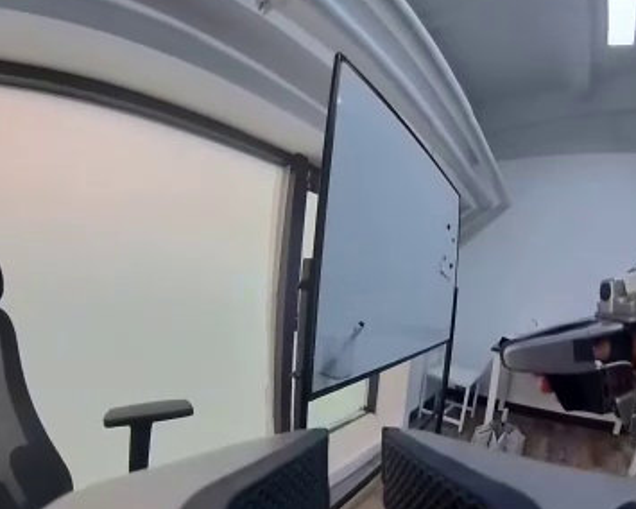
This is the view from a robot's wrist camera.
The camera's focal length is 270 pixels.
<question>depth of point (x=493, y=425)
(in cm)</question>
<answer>The depth is 139.3 cm.</answer>
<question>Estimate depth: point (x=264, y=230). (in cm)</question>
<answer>It's roughly 145.4 cm from the lens.</answer>
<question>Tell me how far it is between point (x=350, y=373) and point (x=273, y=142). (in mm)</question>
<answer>Approximately 1206 mm.</answer>
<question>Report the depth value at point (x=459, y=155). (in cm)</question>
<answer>It's 168.1 cm away.</answer>
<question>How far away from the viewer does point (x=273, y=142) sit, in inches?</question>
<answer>Somewhere near 55.5 in.</answer>
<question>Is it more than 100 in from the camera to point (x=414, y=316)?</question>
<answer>no</answer>
